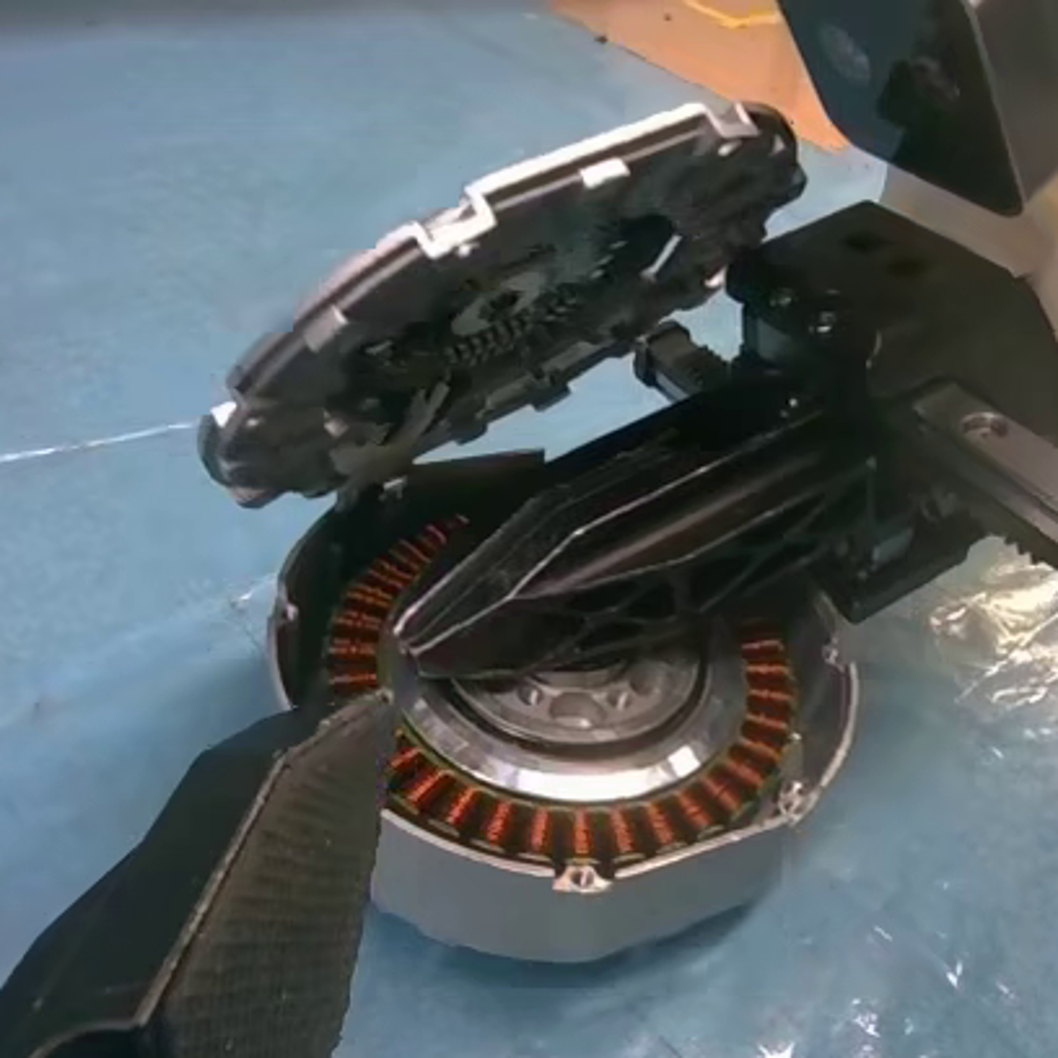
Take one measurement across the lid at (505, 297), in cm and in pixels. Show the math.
True span ~ 8.4 cm
Opposite edges: (210, 473), (787, 130)
Span in the image = sqrt((787 - 210)**2 + (473 - 130)**2) = 671 px
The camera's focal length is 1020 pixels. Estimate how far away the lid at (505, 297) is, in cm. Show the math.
Depth = focal length * true span / span in the image = 1020 * 8.4 / 671 = 12.8 cm
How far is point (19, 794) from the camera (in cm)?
17.2
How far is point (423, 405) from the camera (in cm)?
13.7
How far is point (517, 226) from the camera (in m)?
0.112
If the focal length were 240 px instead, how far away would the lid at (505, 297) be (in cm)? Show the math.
Depth = focal length * true span / span in the image = 240 * 8.4 / 671 = 3.0 cm
